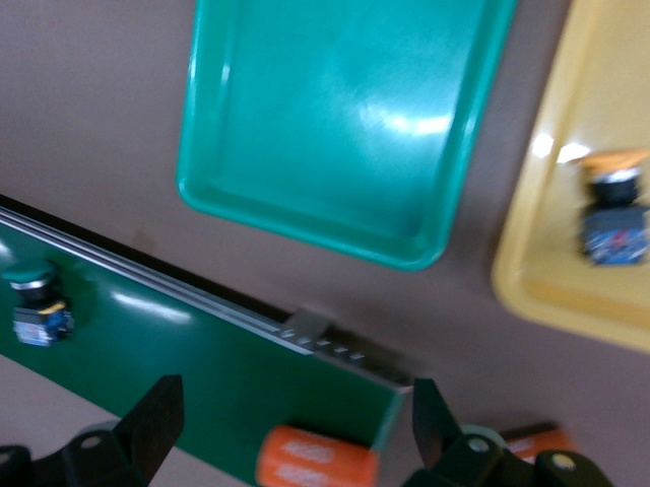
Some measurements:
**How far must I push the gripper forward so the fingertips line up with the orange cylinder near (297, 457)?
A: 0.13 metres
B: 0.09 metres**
A

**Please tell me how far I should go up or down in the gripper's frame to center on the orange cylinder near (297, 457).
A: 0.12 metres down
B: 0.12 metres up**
A

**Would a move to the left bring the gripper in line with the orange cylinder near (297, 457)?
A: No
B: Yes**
B

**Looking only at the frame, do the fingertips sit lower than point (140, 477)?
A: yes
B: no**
B

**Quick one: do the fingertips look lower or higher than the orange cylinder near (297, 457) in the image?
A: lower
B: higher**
B

